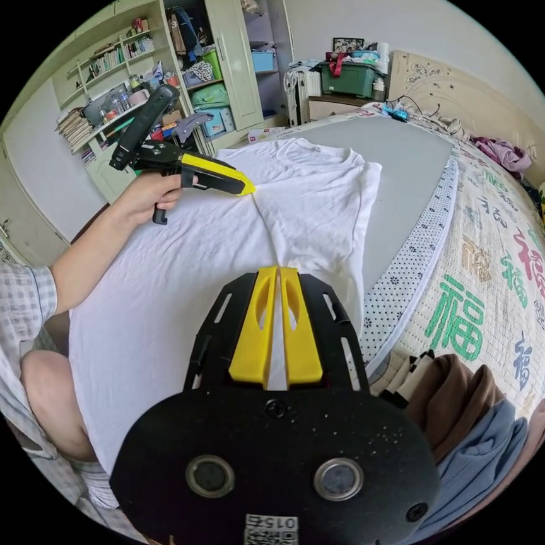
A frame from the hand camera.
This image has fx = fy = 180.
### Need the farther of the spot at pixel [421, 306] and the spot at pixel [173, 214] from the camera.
The spot at pixel [173, 214].

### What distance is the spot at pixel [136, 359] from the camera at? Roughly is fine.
18 cm.

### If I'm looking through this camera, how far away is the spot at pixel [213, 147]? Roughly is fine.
171 cm.

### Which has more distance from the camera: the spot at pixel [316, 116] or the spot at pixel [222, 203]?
The spot at pixel [316, 116].

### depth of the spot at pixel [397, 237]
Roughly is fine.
22 cm.

